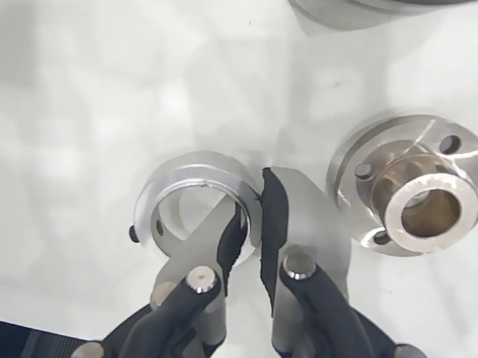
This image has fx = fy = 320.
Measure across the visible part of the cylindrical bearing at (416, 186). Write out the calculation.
Real span ≈ 4.9 cm
Edge pixels: (382, 121), (448, 246)
Span in the image = sqrt((448 - 382)^2 + (246 - 121)^2) = 141 px
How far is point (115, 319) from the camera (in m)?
0.172
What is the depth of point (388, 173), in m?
0.108
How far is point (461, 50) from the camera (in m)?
0.101
